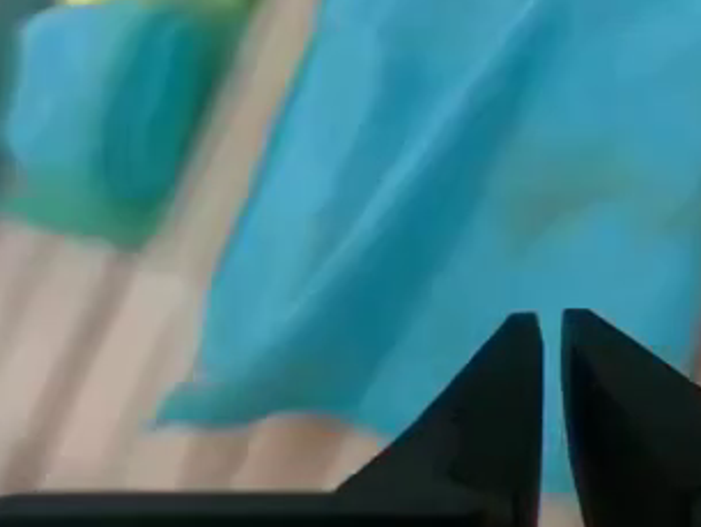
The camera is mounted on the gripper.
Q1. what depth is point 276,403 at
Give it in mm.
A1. 258

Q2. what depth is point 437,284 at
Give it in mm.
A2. 235

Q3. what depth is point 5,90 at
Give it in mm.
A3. 486

